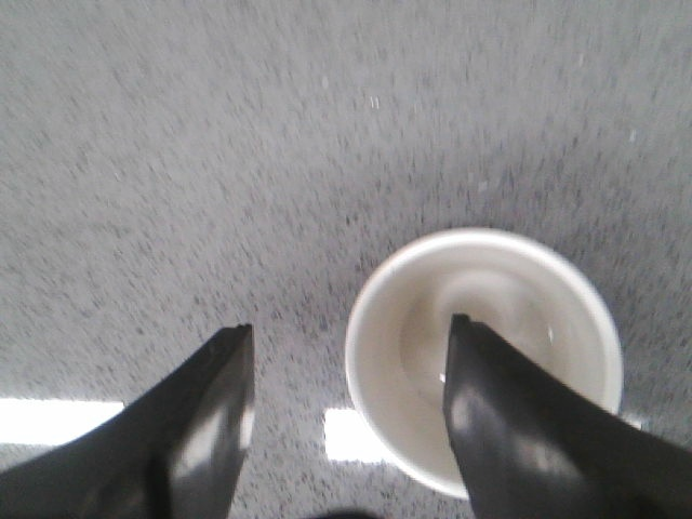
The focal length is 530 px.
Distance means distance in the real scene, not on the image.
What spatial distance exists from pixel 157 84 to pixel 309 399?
219mm

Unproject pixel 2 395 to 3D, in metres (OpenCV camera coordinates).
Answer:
(-0.211, 0.098, 0.328)

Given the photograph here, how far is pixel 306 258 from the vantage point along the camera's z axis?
0.985 ft

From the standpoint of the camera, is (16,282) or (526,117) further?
(16,282)

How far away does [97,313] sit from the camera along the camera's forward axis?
32.4cm

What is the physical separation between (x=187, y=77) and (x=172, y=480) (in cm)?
30.6

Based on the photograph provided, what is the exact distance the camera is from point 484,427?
0.095m

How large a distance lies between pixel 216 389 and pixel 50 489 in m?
0.033

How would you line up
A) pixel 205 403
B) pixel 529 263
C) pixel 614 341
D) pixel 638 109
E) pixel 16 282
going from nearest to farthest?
pixel 205 403, pixel 614 341, pixel 529 263, pixel 638 109, pixel 16 282

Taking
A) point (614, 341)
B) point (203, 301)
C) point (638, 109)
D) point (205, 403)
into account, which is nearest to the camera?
point (205, 403)

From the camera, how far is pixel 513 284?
0.264 meters

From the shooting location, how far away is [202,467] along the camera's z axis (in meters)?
0.085

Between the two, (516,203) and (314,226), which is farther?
(314,226)

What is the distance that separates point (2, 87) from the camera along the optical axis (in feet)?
1.221

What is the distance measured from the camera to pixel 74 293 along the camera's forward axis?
0.330m

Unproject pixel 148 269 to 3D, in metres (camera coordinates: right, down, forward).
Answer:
(-0.120, 0.021, 0.321)

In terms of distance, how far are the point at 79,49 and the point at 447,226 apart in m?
0.276

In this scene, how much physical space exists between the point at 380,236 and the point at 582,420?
0.219 m

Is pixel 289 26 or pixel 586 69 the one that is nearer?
pixel 586 69

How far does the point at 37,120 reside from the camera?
1.180 ft

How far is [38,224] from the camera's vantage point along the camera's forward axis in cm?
34.5

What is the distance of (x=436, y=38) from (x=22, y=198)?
28.3cm

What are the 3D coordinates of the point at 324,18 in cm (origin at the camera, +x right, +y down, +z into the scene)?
(-1.3, -13.2, 32.5)
